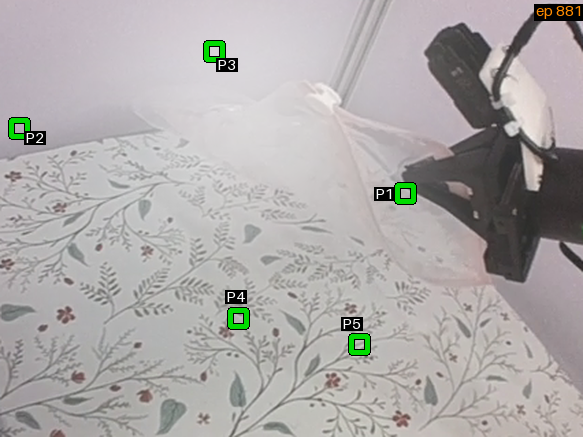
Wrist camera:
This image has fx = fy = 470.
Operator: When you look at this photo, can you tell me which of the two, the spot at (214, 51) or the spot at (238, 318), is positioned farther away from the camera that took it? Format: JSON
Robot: {"value": "spot at (214, 51)"}
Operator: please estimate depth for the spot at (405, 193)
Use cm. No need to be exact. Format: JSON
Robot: {"value_cm": 33}
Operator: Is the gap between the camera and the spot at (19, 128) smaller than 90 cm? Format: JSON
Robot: {"value": true}
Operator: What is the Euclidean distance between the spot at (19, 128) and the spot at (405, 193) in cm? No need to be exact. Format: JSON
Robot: {"value_cm": 43}
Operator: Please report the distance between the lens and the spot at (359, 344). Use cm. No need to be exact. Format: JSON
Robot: {"value_cm": 44}
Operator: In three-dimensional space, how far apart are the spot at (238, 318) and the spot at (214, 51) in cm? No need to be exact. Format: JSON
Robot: {"value_cm": 35}
